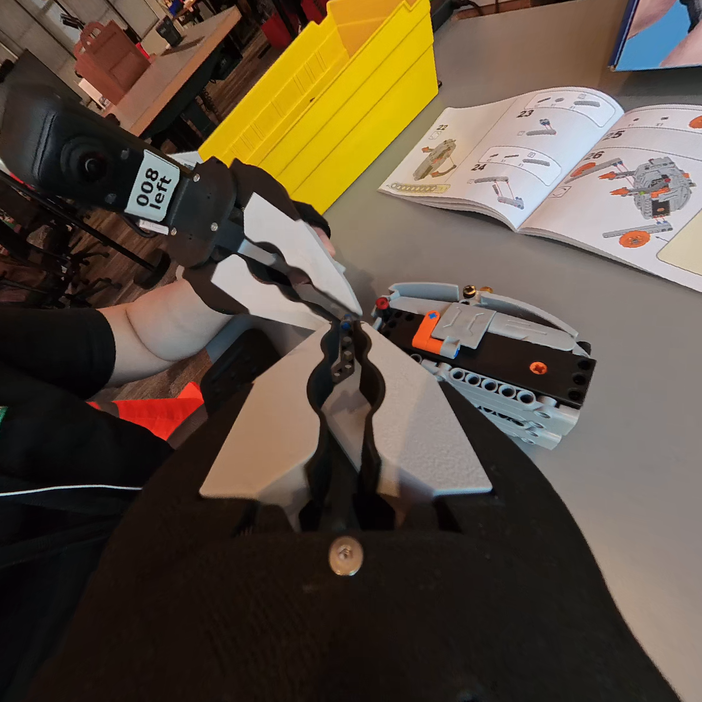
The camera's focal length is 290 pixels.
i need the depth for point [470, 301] 18.0 centimeters
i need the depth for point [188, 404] 130.0 centimeters
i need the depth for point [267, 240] 17.6 centimeters
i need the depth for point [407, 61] 32.5 centimeters
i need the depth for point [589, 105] 23.5 centimeters
